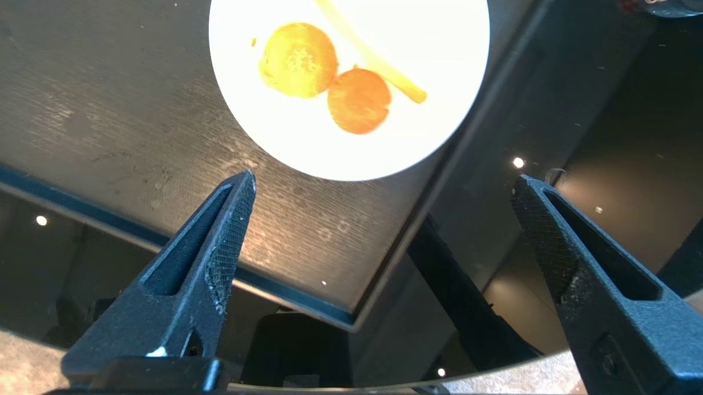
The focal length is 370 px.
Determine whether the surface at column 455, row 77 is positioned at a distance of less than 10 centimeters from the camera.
No

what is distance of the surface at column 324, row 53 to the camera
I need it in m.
I'd estimate 0.192 meters.

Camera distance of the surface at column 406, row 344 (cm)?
About 25.6 centimeters from the camera.

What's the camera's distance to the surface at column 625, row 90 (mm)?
Its depth is about 218 millimeters.

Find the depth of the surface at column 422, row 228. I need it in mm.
The surface at column 422, row 228 sits about 234 millimeters away.

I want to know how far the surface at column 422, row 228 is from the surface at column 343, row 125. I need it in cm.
They're about 8.4 centimeters apart.

